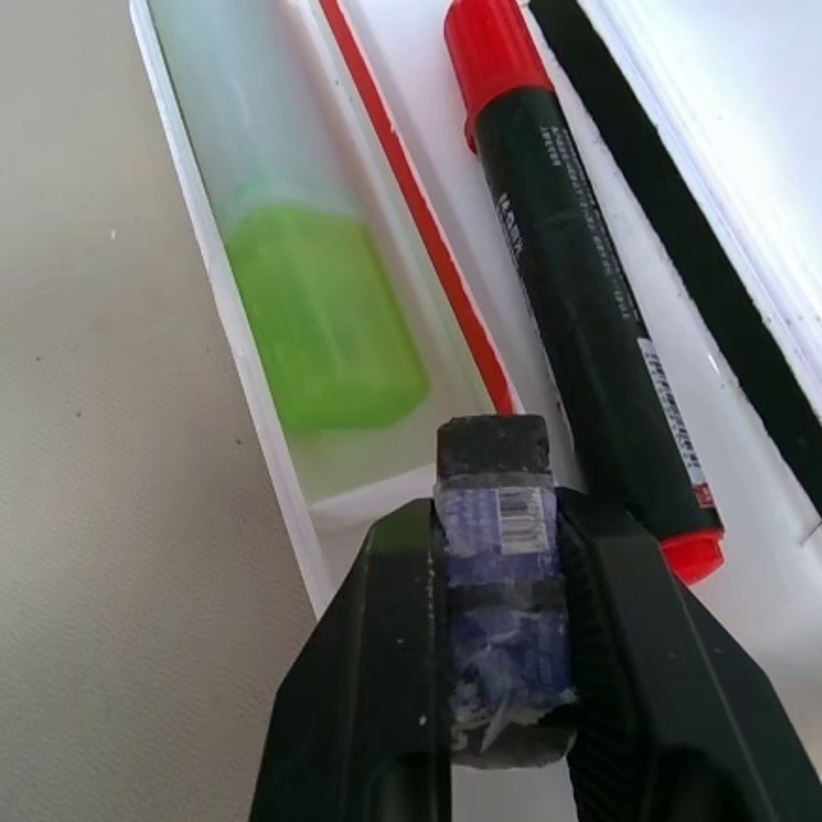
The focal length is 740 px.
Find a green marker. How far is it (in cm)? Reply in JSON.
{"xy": [313, 303], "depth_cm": 11.3}
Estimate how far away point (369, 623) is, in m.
0.067
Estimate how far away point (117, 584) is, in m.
0.113
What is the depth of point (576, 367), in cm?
10.9
